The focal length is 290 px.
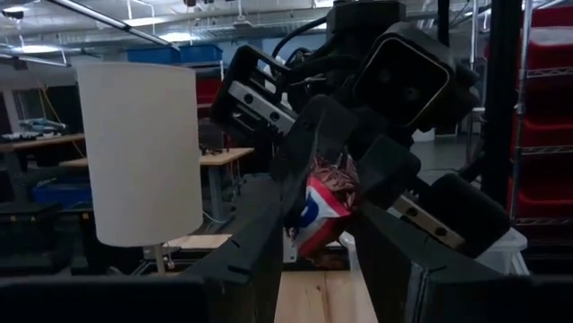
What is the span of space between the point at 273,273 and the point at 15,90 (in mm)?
5199

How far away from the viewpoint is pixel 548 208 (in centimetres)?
133.0

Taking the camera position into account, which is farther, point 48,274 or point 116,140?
point 48,274

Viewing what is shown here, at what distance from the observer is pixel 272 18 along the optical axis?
390.3cm

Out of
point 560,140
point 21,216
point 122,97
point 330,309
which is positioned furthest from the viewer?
point 21,216

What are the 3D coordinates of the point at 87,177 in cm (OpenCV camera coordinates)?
(-216.3, 14.0, 309.0)

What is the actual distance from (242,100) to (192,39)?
4.415m

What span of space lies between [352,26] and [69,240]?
2.846 meters

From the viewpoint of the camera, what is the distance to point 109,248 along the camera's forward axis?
2.184 meters

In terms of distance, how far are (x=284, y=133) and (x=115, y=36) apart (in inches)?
189.10

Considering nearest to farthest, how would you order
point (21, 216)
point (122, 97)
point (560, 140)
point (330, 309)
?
point (122, 97) < point (330, 309) < point (560, 140) < point (21, 216)

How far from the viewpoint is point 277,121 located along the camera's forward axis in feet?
0.588

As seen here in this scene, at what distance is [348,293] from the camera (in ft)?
1.773

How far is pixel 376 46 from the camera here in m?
0.165

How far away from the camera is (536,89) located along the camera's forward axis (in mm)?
1251

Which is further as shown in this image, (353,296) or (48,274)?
(48,274)

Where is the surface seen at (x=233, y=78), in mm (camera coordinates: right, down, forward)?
(-34, -53, 181)

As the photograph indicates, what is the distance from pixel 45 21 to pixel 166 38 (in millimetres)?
1627

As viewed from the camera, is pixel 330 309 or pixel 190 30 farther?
pixel 190 30

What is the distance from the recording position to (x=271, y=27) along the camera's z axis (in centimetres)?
395.3

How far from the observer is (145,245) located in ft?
1.316

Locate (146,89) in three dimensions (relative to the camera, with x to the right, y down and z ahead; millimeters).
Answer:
(-186, -98, 377)

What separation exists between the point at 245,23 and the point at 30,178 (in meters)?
3.026
